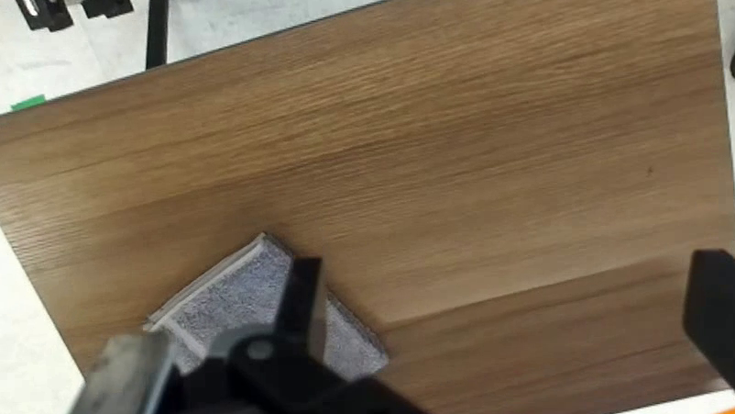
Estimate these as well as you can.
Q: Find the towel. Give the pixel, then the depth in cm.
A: (235, 296), 60.7cm
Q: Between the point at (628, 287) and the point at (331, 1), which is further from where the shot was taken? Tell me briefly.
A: The point at (331, 1).
